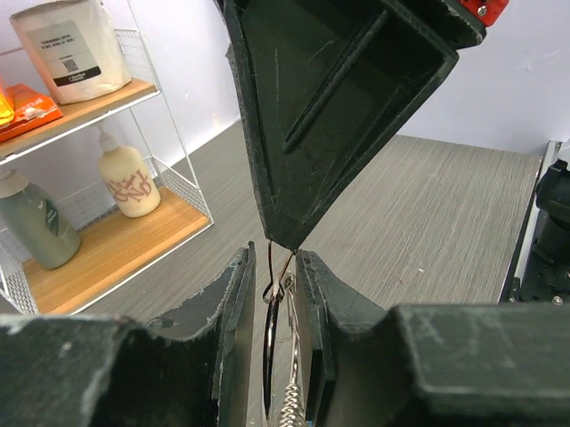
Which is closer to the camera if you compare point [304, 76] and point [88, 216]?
It looks like point [304, 76] is nearer.
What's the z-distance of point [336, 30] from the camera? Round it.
It's about 9 centimetres away.
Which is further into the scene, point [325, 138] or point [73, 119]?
I'd go with point [73, 119].
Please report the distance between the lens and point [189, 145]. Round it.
88 centimetres.
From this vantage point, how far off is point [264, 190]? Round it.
Looks like 11 centimetres.
